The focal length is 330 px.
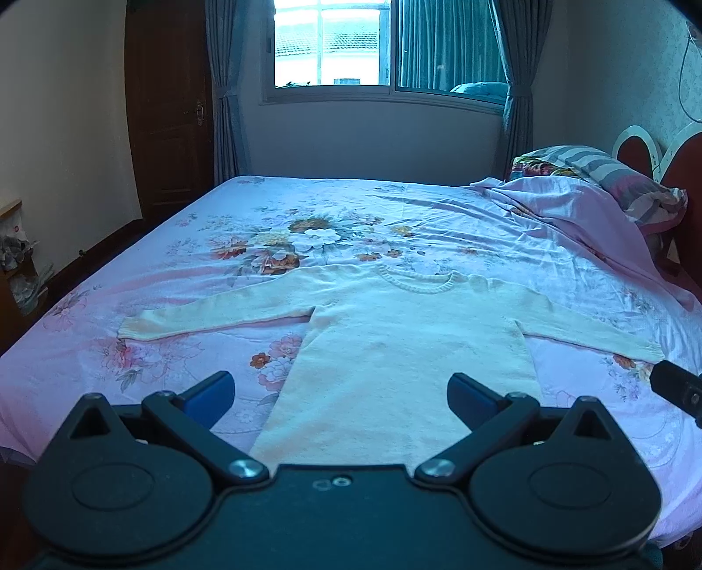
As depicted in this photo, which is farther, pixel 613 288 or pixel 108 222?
pixel 108 222

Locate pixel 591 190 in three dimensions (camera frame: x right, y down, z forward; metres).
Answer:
(0.804, -0.347, 0.786)

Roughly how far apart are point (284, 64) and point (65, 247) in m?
2.085

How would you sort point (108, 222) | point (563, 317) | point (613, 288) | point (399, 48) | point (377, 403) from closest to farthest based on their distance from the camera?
1. point (377, 403)
2. point (563, 317)
3. point (613, 288)
4. point (399, 48)
5. point (108, 222)

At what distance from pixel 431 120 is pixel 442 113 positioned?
86 millimetres

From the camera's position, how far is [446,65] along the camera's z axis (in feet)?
6.120

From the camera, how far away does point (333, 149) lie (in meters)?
1.996

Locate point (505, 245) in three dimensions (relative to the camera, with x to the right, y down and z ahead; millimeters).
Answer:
(456, -145, 827)

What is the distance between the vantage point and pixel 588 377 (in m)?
0.420

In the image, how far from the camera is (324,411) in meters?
0.393

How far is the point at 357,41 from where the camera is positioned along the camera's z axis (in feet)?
5.680

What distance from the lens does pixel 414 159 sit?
6.423 feet

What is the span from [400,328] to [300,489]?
494mm

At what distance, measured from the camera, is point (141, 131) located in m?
2.039

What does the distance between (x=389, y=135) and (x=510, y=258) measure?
4.908 ft

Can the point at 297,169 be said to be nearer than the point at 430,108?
No

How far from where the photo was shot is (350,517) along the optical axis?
0.159 ft

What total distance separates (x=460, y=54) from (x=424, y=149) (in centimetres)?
90.7

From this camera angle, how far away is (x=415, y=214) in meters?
1.010

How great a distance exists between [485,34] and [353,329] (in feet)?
8.314

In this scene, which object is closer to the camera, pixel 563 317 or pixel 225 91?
pixel 563 317

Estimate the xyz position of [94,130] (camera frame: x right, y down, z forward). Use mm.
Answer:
(-1927, -1297, 1728)

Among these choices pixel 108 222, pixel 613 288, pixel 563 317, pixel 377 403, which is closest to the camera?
pixel 377 403
